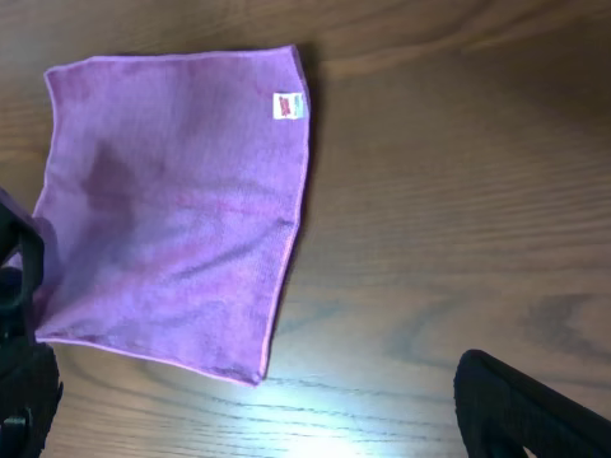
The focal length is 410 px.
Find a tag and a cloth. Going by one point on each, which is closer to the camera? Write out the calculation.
Tag: pixel (289, 102), depth ≈ 34.9 cm
Cloth: pixel (168, 210), depth ≈ 39.2 cm
Compare the depths: 34.9 < 39.2
Answer: tag
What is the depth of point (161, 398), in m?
0.377
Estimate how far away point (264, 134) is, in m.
0.357
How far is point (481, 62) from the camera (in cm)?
29.6
